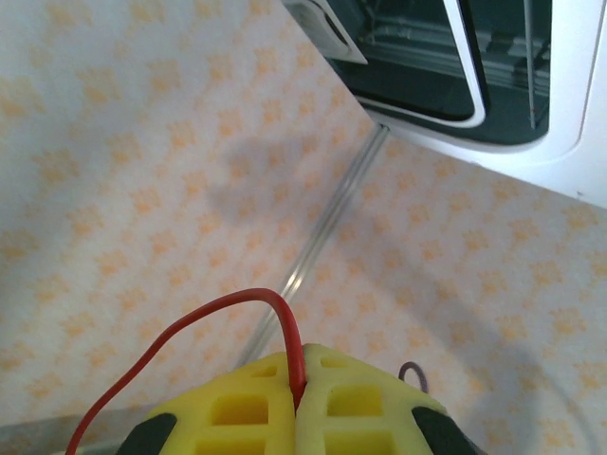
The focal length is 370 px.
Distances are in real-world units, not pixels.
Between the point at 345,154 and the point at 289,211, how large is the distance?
211 millimetres

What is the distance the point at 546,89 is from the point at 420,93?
1.05m

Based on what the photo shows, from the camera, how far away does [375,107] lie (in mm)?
3638

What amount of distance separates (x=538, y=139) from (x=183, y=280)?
10.059 feet

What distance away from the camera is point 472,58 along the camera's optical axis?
2.35m

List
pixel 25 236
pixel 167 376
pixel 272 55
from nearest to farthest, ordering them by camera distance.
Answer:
pixel 25 236 → pixel 272 55 → pixel 167 376

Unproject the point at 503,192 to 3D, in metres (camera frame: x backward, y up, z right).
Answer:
(-0.795, 0.076, 0.438)

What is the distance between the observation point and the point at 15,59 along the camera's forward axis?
42.4 cm

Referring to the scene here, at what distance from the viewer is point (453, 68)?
311.6cm

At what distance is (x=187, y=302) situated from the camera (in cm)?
79.1

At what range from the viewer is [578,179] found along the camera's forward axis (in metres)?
3.02

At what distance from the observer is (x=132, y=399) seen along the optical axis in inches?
31.48

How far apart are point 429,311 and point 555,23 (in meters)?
1.81

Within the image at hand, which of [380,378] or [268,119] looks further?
[268,119]

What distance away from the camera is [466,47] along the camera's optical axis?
2258 millimetres

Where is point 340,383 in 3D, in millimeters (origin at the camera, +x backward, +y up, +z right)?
(-72, -30, 8)

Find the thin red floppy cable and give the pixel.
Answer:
(194,316)

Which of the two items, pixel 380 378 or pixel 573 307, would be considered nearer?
pixel 380 378
